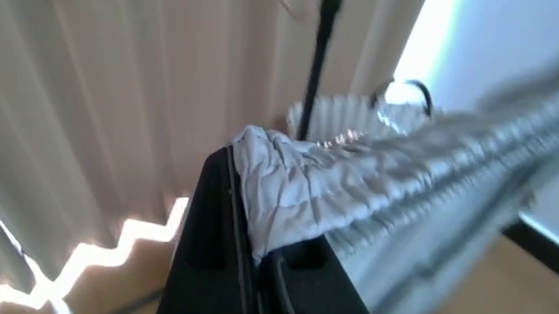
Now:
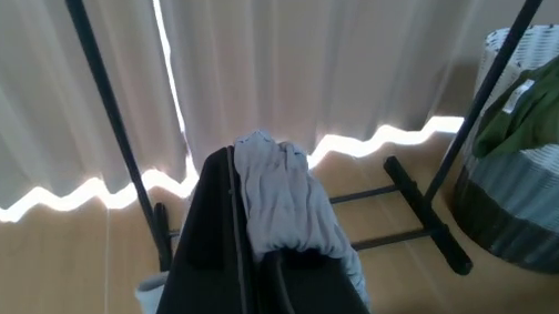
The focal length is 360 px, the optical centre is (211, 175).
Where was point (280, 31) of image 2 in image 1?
[99, 132]
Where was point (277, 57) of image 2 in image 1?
[104, 155]
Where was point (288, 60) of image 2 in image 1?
[116, 155]
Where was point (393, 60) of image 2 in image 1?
[218, 136]
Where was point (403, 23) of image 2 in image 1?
[217, 106]
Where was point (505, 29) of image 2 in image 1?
[300, 102]
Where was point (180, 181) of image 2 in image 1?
[28, 291]
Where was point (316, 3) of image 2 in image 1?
[130, 103]
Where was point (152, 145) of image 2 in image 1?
out of view
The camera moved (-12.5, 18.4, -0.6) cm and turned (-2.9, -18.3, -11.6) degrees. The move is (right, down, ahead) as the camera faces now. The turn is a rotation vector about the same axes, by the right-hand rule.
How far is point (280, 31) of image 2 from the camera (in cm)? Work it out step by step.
In image 1: (99, 132)
Lens distortion: small
Corrected for the turn = (99, 132) rotated by (2.9, 18.3, 11.6) degrees = (229, 106)
Disparity in y = 106 - 31 = 75 px
Pixels from centre = 106 - 175 = -69 px
Depth = (focal length × move down - pixels from centre × move ahead) / disparity = (360 × 18.4 - (-69) × (-0.6)) / 75 = (6624 - 41.4) / 75 = 6582.6 / 75 = 87.8 cm
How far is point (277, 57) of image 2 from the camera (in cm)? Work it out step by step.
In image 1: (104, 155)
Lens distortion: small
Corrected for the turn = (104, 155) rotated by (2.9, 18.3, 11.6) degrees = (229, 129)
Disparity in y = 129 - 57 = 72 px
Pixels from centre = 129 - 175 = -46 px
Depth = (focal length × move down - pixels from centre × move ahead) / disparity = (360 × 18.4 - (-46) × (-0.6)) / 72 = (6624 - 27.6) / 72 = 6596.4 / 72 = 91.6 cm
